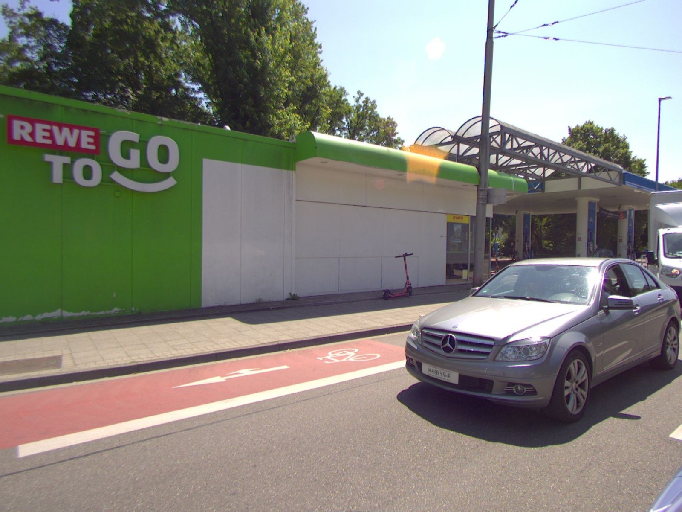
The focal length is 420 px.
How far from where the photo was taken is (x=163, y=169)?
853 centimetres

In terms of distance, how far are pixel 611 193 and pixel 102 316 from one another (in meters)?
29.5

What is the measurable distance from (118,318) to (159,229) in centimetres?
178

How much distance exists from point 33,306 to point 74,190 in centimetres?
203

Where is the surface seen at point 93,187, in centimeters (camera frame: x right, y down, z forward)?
(-450, -121, 792)

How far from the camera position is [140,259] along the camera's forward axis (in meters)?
8.43

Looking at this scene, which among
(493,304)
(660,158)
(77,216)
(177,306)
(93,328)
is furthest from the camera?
(660,158)

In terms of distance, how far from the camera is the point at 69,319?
25.2 feet

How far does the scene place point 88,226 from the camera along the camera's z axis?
7911 millimetres

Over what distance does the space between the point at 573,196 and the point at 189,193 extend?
28142 mm

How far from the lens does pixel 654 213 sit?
12377 mm

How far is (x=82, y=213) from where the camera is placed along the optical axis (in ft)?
25.7

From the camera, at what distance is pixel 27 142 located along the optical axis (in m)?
7.23

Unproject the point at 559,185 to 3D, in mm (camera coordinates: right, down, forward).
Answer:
(13406, -4149, 25247)

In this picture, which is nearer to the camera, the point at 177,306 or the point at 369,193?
the point at 177,306

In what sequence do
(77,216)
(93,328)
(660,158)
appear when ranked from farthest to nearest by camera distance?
(660,158), (77,216), (93,328)

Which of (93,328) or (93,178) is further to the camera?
(93,178)

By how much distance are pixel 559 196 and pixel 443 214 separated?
63.3 feet

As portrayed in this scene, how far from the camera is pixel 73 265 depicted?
7810 mm

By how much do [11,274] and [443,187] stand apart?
11565 millimetres

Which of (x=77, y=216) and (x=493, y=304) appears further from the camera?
(x=77, y=216)

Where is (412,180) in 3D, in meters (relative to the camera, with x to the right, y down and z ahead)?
(2.27, -2.29, 13.20)

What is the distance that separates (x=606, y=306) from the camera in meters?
4.19
